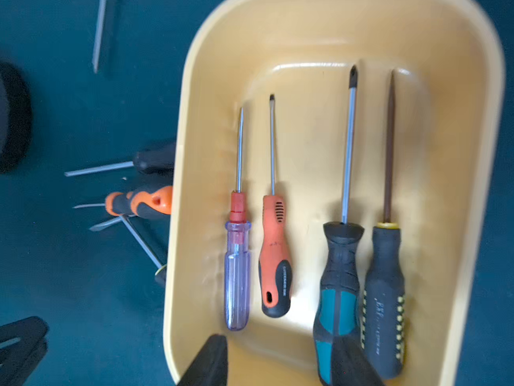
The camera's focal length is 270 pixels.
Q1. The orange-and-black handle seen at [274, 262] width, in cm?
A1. 2.3

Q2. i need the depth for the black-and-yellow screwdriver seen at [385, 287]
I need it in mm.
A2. 178

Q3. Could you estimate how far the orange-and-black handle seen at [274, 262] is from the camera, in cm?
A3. 19.9

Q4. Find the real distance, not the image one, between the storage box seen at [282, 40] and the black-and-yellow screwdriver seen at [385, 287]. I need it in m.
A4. 0.173

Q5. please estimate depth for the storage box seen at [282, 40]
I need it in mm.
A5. 188

